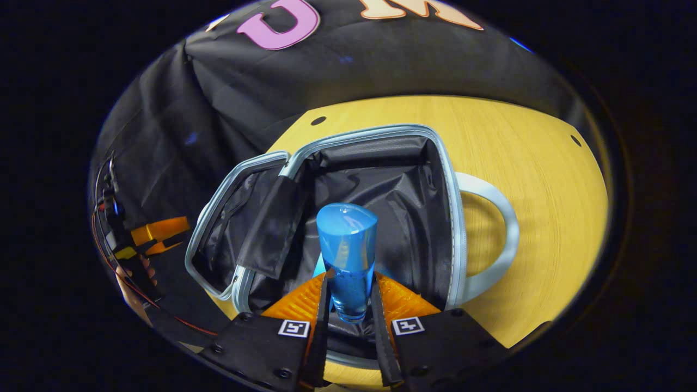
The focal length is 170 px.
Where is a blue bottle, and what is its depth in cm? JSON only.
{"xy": [347, 256], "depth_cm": 9.2}
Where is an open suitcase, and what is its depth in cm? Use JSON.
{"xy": [451, 179], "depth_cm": 15.6}
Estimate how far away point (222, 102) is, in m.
0.500
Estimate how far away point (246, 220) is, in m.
0.291
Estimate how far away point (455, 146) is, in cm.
27.1
